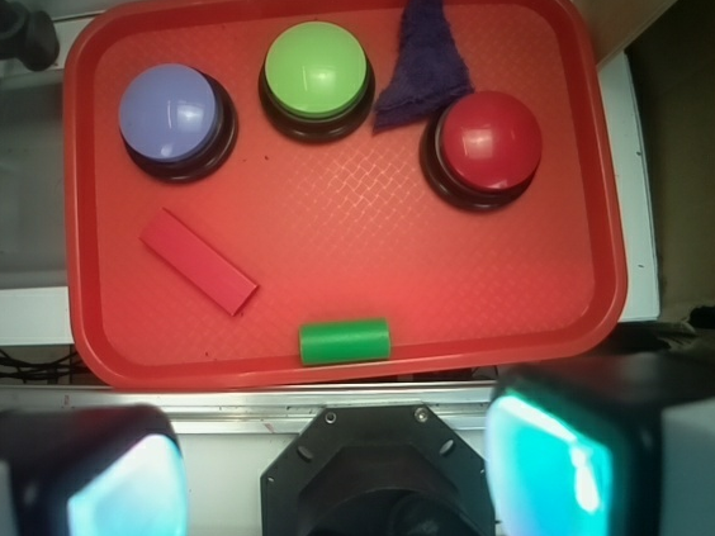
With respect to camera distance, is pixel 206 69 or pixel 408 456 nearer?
pixel 408 456

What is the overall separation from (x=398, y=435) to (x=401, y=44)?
0.281 metres

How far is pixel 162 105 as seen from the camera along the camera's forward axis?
0.279m

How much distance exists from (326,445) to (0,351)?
26.4cm

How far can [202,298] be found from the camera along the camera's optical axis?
0.976 ft

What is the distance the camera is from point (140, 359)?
29.0 cm

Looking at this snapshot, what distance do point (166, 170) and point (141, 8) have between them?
139mm

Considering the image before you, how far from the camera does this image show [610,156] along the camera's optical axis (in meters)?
0.319

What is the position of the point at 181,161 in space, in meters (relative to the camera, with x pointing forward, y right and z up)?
(0.290, -0.124, 0.076)

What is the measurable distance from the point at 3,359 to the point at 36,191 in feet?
0.440

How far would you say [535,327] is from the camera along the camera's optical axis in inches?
12.20

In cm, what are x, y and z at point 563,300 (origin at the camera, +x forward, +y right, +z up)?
(31.4, 15.4, -2.4)

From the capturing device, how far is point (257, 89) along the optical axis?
12.30 inches

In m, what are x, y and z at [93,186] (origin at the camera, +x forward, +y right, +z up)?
(0.300, -0.198, 0.062)

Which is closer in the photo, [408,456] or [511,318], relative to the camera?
[408,456]

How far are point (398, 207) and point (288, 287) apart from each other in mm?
100

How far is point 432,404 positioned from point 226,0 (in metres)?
0.340

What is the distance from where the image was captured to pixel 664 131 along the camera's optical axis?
1.046 ft

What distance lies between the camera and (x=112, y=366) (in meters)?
0.279

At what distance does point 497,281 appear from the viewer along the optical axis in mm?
312

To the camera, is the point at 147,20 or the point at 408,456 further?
the point at 147,20
